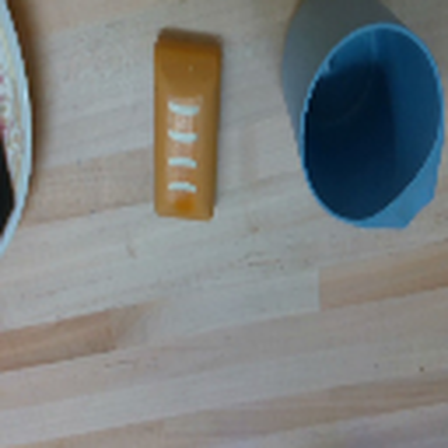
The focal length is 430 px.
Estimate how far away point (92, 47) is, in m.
0.30
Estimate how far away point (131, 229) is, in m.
0.35
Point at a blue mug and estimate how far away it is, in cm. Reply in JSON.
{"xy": [365, 127], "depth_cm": 29.6}
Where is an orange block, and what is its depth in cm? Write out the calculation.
Pixel: (187, 124)
Endpoints: (155, 124), (218, 124)
Size in the image = 218 - 155 = 63 px
Actual size: about 4.3 cm
Depth = focal length * actual size / size in the image = 430 * 4.3 / 63 = 29.3 cm
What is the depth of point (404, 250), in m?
0.35
